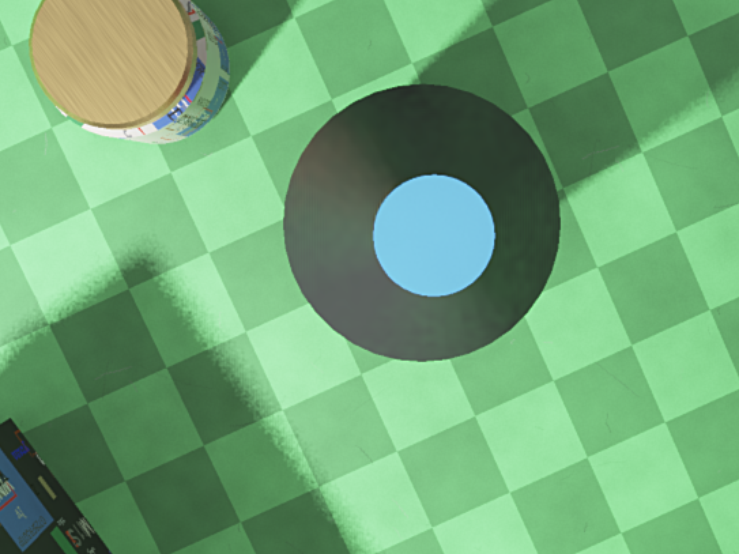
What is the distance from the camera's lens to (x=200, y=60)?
500 millimetres

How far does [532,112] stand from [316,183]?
0.271 m

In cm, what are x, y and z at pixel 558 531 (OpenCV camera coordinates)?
(10.1, 13.6, 60.4)

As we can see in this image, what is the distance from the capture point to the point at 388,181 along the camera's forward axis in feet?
1.009

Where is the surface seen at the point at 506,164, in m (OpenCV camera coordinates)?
(0.040, -0.033, 0.331)

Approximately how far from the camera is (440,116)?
335mm

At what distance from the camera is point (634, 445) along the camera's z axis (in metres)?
0.599

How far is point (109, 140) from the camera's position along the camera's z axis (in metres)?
0.589

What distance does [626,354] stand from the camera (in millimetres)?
595

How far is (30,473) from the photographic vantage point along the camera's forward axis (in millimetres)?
580

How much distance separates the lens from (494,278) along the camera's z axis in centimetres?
32.1

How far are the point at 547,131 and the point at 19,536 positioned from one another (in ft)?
1.064

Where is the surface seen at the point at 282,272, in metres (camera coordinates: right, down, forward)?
(-0.045, -0.002, 0.594)

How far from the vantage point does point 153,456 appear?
60.2 cm
